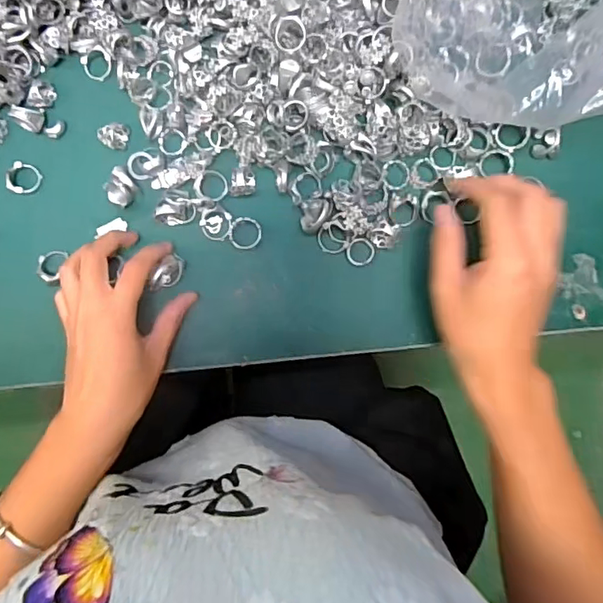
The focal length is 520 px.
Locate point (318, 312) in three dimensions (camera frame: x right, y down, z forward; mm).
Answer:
(10, 5, 386)

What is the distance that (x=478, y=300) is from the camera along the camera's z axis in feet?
1.05

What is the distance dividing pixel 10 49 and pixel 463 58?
1.126 feet

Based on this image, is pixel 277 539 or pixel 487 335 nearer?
pixel 277 539

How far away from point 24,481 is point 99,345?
10.0 centimetres

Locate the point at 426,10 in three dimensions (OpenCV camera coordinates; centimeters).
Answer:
(9.1, -21.4, 36.9)

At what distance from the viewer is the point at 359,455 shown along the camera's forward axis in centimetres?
44.2

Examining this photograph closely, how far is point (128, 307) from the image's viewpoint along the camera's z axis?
1.088ft

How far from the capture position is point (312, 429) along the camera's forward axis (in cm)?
44.3

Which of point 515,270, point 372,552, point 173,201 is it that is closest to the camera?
point 372,552

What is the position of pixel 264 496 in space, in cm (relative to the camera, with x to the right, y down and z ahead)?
(-1.9, 9.1, 26.2)

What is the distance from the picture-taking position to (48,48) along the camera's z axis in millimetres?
365

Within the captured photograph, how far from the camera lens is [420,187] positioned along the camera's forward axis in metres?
0.39

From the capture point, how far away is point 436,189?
0.39m

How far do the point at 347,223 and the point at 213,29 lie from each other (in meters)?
0.18

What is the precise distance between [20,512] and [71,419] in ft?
0.21

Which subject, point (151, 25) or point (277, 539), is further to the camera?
point (151, 25)

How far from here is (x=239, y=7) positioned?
36.2 cm

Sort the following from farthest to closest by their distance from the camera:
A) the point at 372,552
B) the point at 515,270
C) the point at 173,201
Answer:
the point at 173,201, the point at 515,270, the point at 372,552

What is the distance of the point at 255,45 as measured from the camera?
369 mm

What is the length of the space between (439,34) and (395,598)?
35.9 cm

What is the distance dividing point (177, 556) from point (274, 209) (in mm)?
239

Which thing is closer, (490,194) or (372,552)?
(372,552)
